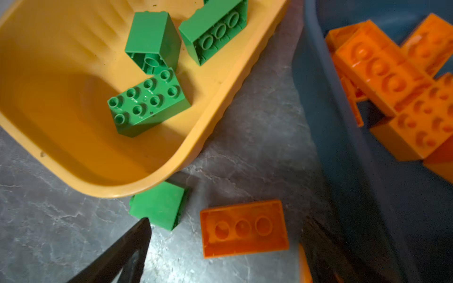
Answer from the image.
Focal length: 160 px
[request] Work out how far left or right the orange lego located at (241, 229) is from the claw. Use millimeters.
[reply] 14 millimeters to the right
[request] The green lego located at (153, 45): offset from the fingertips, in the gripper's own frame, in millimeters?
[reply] 56 millimeters to the left, then 92 millimeters up, then 88 millimeters forward
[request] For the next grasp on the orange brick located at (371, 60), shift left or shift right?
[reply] right
